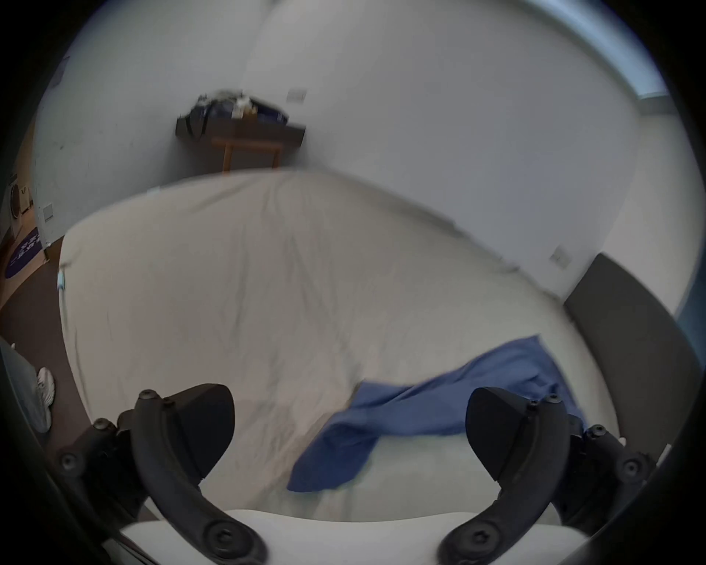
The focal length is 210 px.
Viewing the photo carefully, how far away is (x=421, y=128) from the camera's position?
3.034ft

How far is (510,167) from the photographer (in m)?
0.75

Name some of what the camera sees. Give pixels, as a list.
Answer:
- shirt (438,406)
- wooden side table (249,142)

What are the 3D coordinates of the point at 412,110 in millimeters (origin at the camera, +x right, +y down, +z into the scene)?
(344, -1005, 907)

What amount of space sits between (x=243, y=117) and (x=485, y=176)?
1.40 meters

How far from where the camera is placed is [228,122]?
821 mm

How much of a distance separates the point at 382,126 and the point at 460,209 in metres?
0.68

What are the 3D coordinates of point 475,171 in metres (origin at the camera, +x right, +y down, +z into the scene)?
(0.630, -0.578, 0.864)

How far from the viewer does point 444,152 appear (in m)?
0.92

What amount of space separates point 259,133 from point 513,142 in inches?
57.20

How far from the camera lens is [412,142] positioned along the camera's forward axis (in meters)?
0.98

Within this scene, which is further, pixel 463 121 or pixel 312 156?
pixel 312 156

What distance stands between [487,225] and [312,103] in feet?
4.64

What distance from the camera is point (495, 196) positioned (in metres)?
0.85

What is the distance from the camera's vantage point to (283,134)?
1.15 meters

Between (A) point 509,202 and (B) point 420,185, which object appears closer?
(A) point 509,202

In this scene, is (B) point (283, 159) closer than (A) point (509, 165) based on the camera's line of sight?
No

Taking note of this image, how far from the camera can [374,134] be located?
1.08 meters
